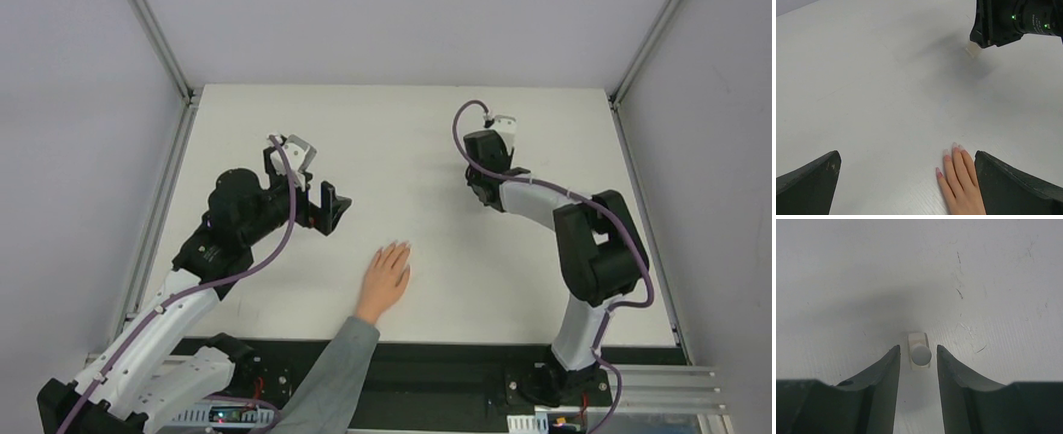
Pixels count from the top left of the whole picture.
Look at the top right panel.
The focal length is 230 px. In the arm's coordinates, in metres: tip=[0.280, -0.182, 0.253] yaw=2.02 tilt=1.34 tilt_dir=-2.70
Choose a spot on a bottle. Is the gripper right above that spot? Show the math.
Bottle: at (972, 49)
Going straight down, the gripper lands at: (899, 207)
Offset right in the image ≈ 0.156 m
Offset up in the image ≈ 0.341 m
Image right, in the arm's axes = (cos(yaw), sin(yaw)) = (cos(2.02), sin(2.02)) = (-0.434, 0.901)
Image up, in the arm's axes = (-sin(yaw), cos(yaw)) = (-0.901, -0.434)
Move = offset right · image right + offset up · image up = 0.156 · (-0.434, 0.901) + 0.341 · (-0.901, -0.434) = (-0.375, -0.007) m
New position = tip + move = (0.280, -0.182) + (-0.375, -0.007) = (-0.095, -0.189) m
Distance to move = √((-0.375)² + (-0.007)²) = 0.375 m
Lined up (within 0.02 m)? 0.375 ≥ 0.02, so no
